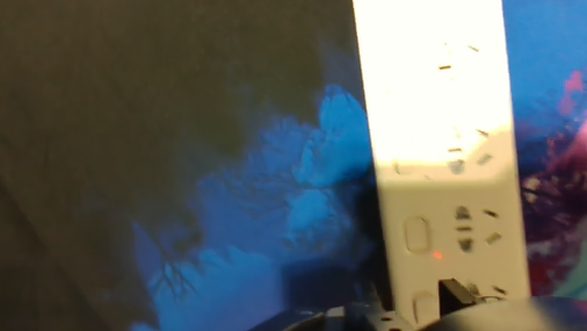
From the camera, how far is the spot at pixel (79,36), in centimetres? 30.6 centimetres
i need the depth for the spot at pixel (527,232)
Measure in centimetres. 29.7 centimetres
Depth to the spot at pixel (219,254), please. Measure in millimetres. 316 millimetres
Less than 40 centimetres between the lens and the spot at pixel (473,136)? yes
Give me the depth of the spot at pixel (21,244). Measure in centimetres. 32.5 centimetres
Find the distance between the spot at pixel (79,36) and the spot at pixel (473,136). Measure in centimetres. 22.5 centimetres
